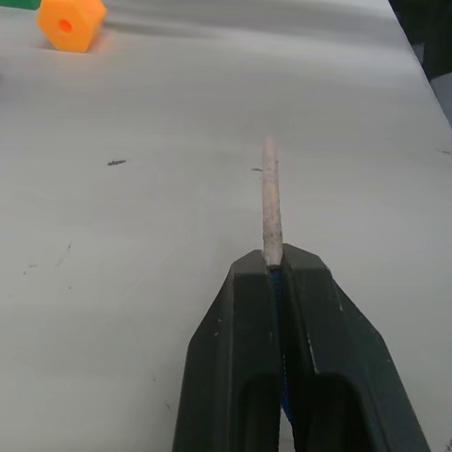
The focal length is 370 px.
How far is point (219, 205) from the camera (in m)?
0.15
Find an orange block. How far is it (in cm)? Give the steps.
Location: (72, 23)
Edge pixels: (40, 26), (100, 26)
Apparent span = 100 − 40 = 60 px
Real span ≈ 3.3 cm
Distance = focal length × real span / apparent span = 370 × 3.3 / 60 = 20.4 cm
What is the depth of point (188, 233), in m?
0.14
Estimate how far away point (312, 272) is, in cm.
7.6
